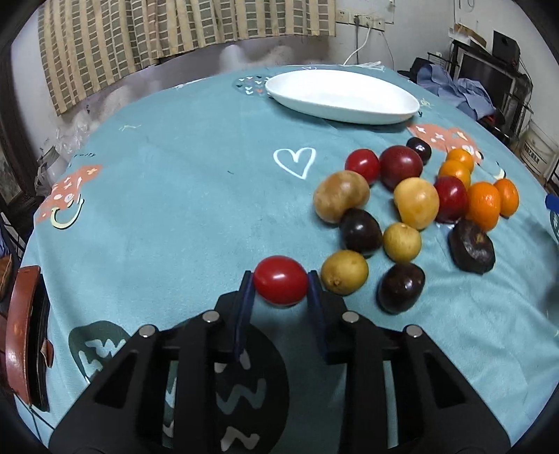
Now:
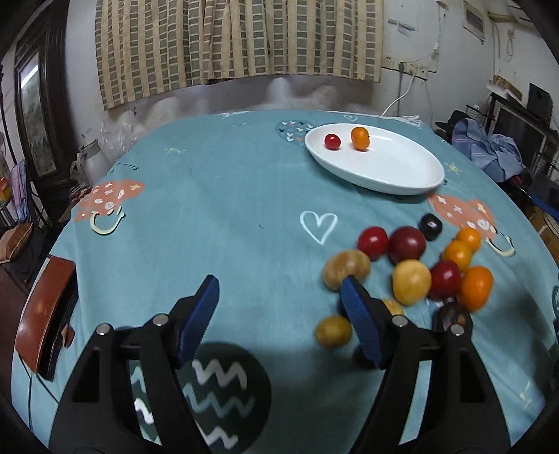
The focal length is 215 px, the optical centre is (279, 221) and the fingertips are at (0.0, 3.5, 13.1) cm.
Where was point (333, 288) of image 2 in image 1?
[329, 221]
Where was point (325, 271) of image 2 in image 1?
[316, 199]
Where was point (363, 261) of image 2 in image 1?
[360, 180]
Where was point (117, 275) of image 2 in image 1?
[83, 264]
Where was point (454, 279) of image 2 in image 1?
[461, 195]
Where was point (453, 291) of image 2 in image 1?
[462, 210]
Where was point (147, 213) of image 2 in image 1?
[107, 191]
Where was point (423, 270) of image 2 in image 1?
[429, 186]
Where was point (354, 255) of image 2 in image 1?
[348, 175]
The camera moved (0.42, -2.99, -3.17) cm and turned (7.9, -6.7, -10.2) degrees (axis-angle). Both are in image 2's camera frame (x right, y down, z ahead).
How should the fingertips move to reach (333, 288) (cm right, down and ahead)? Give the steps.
Same point in image 1: (329, 221)
Lens distortion: too large to triangulate
Depth by eye ≈ 16.9 cm
Right of the camera ≈ 4.5 cm
Down from the camera ≈ 5.6 cm
Offset = (right, down, depth) - fingertips = (4.5, 5.6, 16.9) - (0.0, 3.5, 13.1) = (4.5, 2.1, 3.8) cm
Would the fingertips close on that exact spot? no
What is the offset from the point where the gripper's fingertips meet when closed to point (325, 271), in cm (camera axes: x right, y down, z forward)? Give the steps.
Same point in image 1: (316, 199)
Lens distortion: small
Without the rotation = (316, 199) rotated by (-7.9, 6.7, 10.2) degrees = (343, 238)
Shift in y = 238 - 271 = -33 px
Pixels from centre = 238 - 221 = 17 px
Depth = (focal length * move down - pixels from centre * move ahead) / shift = (215 * (-2.99) - 17 * (-3.17)) / (-33) = (-642.85 - (-53.89)) / (-33) = -588.96 / (-33) = 17.8 cm
Right of the camera ≈ 3.9 cm
Down from the camera ≈ 4.3 cm
Offset = (right, down, depth) - fingertips = (3.9, 4.3, 17.8) - (0.0, 3.5, 13.1) = (3.9, 0.8, 4.7) cm
Would the fingertips close on that exact spot? no
